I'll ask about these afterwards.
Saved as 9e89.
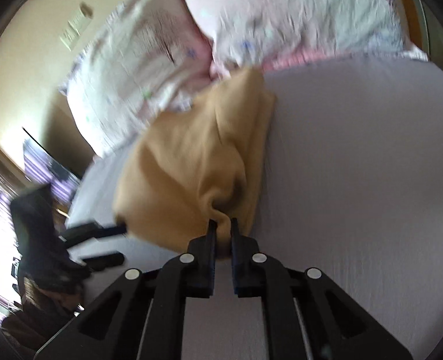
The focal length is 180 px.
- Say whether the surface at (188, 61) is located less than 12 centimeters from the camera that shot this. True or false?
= false
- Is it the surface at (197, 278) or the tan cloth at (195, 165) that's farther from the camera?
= tan cloth at (195, 165)
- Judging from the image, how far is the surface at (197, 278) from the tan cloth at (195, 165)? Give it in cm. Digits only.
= 11
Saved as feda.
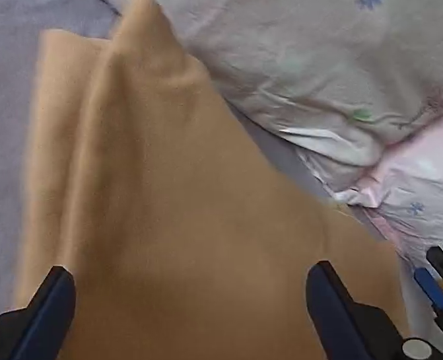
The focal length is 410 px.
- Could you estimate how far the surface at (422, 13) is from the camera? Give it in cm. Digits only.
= 29
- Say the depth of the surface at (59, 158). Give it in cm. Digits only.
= 15
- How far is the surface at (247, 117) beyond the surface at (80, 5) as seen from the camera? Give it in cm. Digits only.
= 14
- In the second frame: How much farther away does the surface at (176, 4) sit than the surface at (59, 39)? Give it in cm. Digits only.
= 7
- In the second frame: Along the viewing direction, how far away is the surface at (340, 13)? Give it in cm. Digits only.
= 27
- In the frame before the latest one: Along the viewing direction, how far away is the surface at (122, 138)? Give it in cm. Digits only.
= 44
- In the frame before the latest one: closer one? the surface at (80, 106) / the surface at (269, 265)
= surface at (269, 265)
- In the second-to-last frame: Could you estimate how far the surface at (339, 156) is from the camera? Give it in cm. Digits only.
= 14
